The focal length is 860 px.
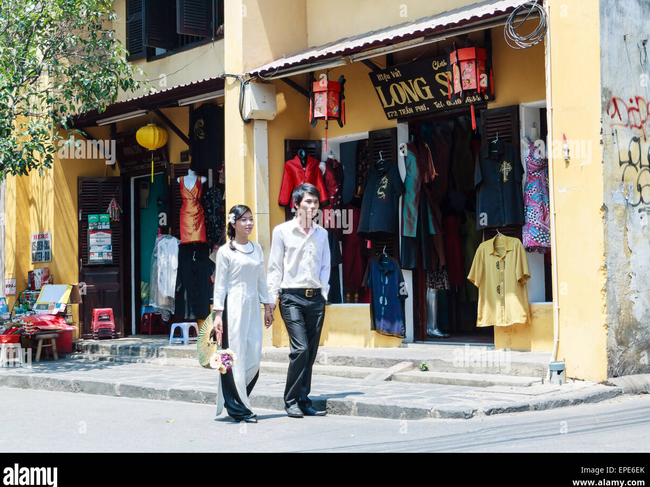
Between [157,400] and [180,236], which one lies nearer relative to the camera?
[157,400]

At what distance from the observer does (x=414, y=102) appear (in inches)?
445

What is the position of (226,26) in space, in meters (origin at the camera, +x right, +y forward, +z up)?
(-1.43, 12.46, 3.15)

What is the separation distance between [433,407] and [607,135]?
3.21 m

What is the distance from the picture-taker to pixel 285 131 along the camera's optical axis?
12619mm

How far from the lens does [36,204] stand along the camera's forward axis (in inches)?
628

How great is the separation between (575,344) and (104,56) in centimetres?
861

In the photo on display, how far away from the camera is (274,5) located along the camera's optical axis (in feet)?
41.2

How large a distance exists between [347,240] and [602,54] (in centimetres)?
505

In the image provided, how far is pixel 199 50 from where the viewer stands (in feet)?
46.5

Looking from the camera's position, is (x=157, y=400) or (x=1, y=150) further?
(x=1, y=150)

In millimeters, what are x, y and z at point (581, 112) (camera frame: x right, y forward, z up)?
(2541, 8513, 1301)

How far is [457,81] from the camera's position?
33.9ft

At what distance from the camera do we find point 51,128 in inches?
500

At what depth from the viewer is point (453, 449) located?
596 centimetres

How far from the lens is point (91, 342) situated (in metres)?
14.5

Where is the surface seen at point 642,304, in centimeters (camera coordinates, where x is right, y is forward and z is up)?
(323, 875, -62)

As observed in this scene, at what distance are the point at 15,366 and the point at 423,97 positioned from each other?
7.12 meters

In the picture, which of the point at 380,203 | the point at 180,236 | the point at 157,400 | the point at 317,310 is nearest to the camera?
the point at 317,310

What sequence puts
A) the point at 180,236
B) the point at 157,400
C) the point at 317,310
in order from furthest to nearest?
the point at 180,236 > the point at 157,400 > the point at 317,310

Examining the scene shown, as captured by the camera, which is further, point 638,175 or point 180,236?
point 180,236

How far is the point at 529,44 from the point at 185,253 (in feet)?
23.1

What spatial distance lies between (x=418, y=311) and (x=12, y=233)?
879 centimetres
